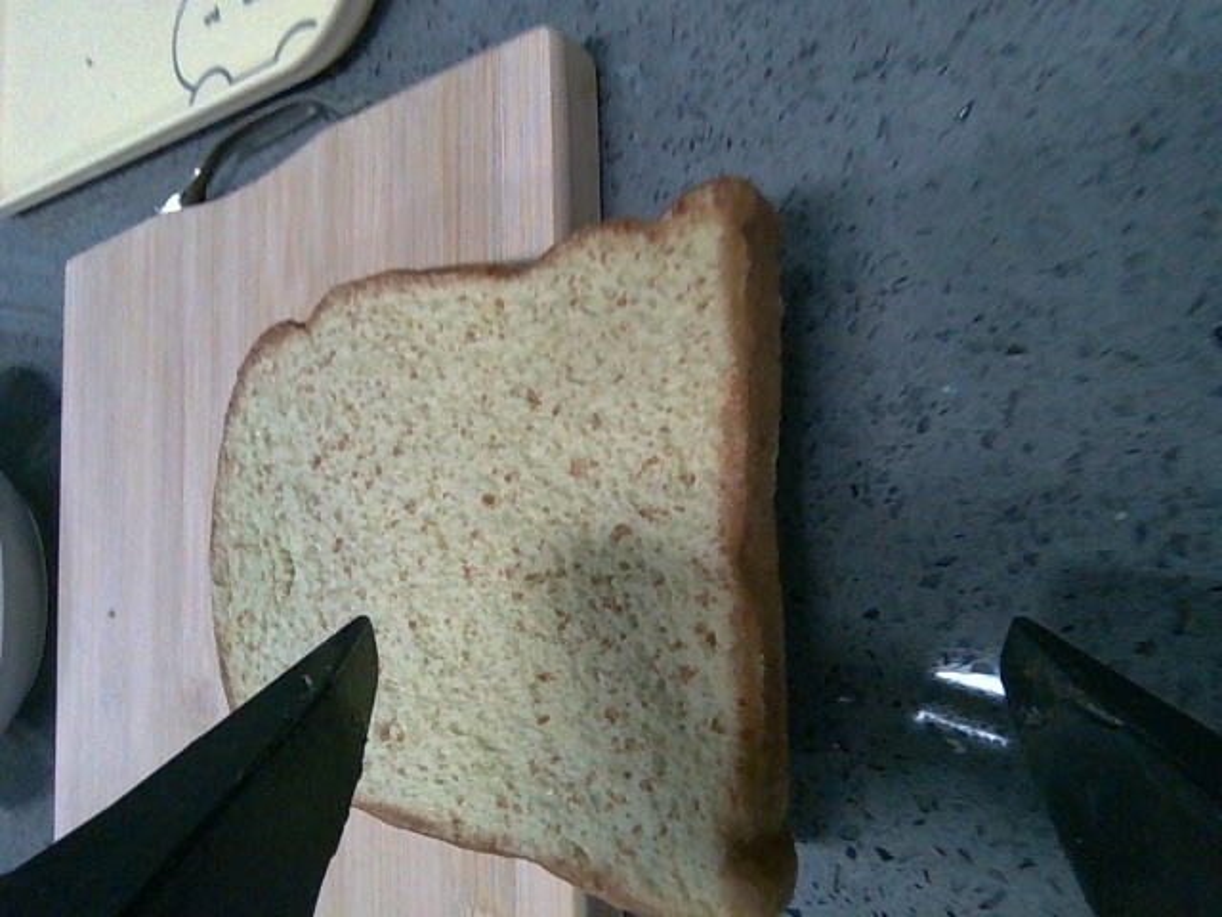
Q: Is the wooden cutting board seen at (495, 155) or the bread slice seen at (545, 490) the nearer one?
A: Pretty sure it's the bread slice.
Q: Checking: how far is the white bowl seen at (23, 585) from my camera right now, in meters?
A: It's about 0.302 m away.
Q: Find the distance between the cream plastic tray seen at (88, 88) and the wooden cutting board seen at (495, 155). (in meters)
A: Looks like 0.263 m.
